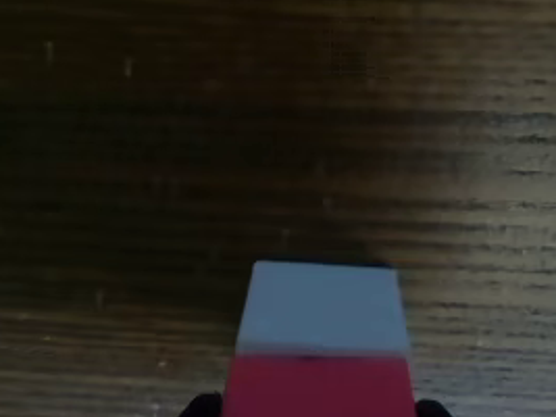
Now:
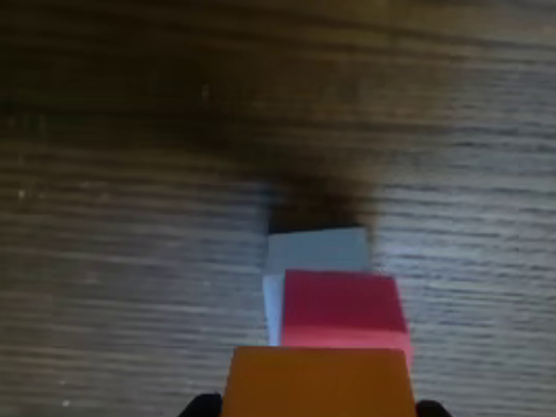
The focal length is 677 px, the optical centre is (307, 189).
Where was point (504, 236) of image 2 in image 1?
out of view
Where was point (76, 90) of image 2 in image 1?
out of view
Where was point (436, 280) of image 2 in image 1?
[485, 337]
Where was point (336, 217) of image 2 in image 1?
[340, 252]
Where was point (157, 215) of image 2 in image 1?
[74, 254]
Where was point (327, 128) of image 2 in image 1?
[319, 120]
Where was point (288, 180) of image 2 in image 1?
[263, 199]
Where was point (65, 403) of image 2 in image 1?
out of view
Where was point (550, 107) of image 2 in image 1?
out of view
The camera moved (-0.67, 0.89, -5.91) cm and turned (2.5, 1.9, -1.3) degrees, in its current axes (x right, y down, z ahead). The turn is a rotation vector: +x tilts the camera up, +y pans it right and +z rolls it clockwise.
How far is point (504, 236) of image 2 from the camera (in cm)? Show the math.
Same point in image 1: out of view, so can't triangulate
Depth by eye ≈ 18.2 cm
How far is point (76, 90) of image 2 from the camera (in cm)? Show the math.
Same point in image 1: out of view, so can't triangulate
Depth by eye ≈ 17.0 cm
